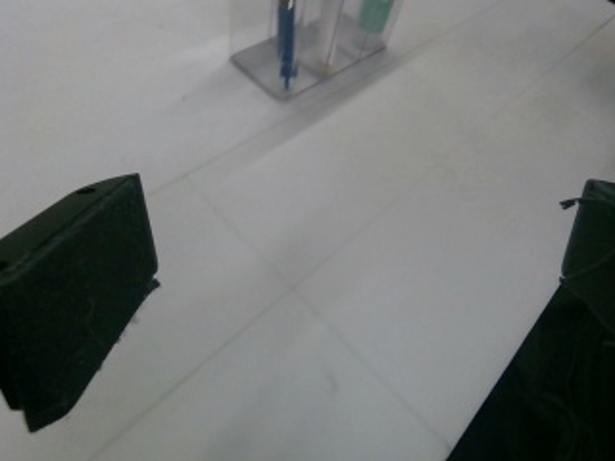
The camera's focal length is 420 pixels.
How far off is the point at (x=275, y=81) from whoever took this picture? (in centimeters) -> about 30 cm
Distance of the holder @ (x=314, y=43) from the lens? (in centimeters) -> about 28 cm
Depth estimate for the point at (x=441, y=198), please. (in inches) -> about 11 in
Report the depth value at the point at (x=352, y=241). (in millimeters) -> about 240 mm
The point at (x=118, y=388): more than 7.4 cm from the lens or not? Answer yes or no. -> yes
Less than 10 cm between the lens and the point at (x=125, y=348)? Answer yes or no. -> no
